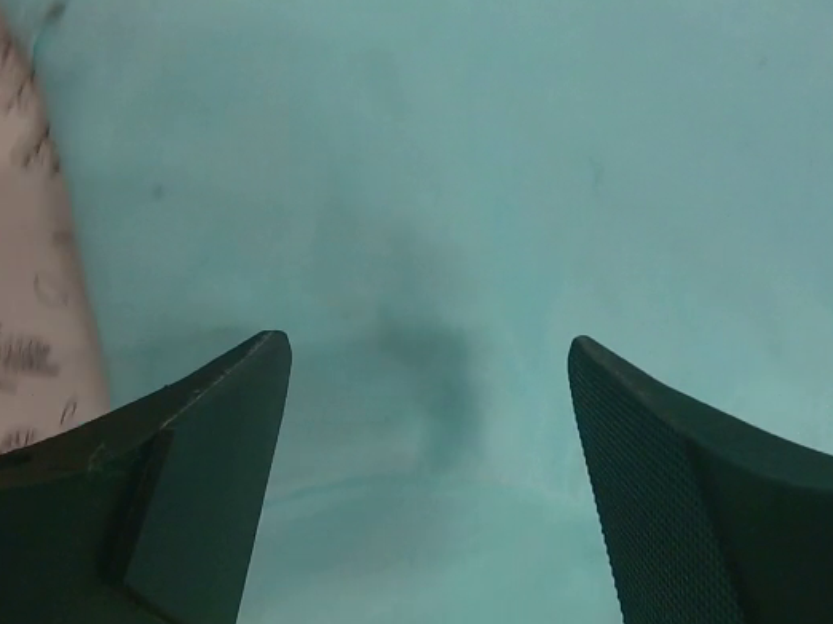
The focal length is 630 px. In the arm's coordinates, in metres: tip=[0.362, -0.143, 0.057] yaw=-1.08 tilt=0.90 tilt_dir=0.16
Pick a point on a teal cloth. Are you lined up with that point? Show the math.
Teal cloth: pixel (433, 131)
Spot straight below the gripper: (376, 329)
Error right in the image: about 0.017 m
Error up in the image: about 0.059 m
Image right, in the arm's axes = (cos(yaw), sin(yaw)) = (cos(-1.08), sin(-1.08)) = (0.471, -0.882)
Image up, in the arm's axes = (-sin(yaw), cos(yaw)) = (0.882, 0.471)
Move = error right * image right + error up * image up = 0.017 * (0.471, -0.882) + 0.059 * (0.882, 0.471) = (0.060, 0.013) m
Target = tip + move = (0.362, -0.143) + (0.060, 0.013) = (0.422, -0.130) m
Length of the move = sqrt(0.060^2 + 0.013^2) = 0.061 m
Lined up (within 0.02 m)? 0.061 >= 0.02, so no
